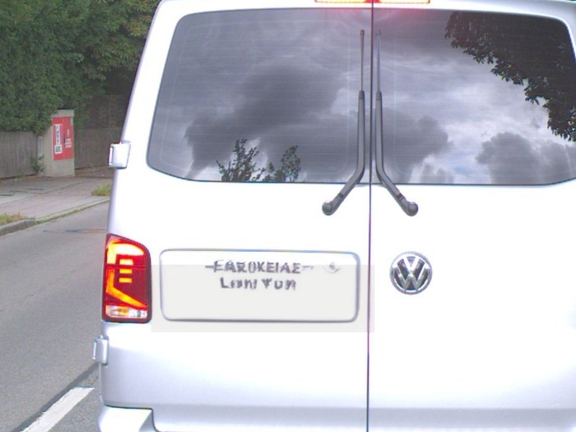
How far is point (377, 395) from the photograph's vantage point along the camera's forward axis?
22.4ft

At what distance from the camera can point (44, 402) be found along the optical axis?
1163cm

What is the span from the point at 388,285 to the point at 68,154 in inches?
1725

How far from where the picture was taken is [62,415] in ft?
36.4

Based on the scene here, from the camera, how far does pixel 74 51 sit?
49663mm

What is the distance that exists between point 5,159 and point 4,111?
4.34 feet

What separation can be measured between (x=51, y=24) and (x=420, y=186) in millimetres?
37660

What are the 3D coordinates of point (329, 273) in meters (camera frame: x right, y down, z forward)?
(0.13, 0.19, 7.01)

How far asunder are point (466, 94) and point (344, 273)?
2.33 feet

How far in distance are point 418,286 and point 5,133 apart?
124 feet

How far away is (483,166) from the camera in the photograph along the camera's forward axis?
22.2 ft

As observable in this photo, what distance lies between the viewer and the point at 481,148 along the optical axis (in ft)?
22.4

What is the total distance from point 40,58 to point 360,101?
40.0 m

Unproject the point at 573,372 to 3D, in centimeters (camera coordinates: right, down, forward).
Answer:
(91, 50, 685)

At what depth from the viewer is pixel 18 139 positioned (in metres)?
45.4

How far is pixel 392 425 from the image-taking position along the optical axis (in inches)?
270

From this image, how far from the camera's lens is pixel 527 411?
6825 mm

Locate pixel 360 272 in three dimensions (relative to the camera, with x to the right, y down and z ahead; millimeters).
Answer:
(233, 180, 6871)
